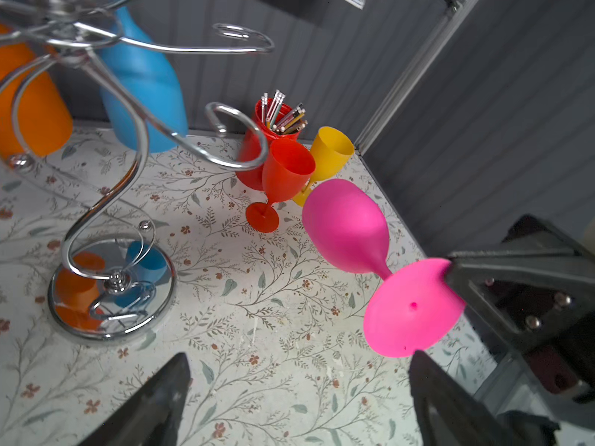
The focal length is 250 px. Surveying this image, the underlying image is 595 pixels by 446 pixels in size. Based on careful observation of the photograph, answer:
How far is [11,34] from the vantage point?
0.12 metres

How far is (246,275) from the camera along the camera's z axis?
45.2 centimetres

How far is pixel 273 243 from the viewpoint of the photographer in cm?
51.7

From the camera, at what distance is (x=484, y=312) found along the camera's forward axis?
160 millimetres

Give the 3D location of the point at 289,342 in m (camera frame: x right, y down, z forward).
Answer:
(-0.014, 0.186, 0.418)

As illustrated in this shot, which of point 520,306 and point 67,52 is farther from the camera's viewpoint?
point 520,306

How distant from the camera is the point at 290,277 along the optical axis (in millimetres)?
488

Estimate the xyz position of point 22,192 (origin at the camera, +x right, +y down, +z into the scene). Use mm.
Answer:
(-408, -43, 373)

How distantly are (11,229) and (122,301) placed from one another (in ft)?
0.59

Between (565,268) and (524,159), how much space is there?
0.60m

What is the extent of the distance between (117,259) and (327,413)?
14.91 inches

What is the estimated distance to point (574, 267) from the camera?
14.0cm

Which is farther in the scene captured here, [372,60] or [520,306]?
[372,60]

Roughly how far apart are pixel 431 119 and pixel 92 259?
0.85 metres

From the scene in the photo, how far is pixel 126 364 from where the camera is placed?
0.32 m

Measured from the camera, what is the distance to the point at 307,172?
1.450 ft

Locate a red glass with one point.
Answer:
(285, 174)

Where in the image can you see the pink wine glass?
(347, 224)

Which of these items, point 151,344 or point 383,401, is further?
point 383,401
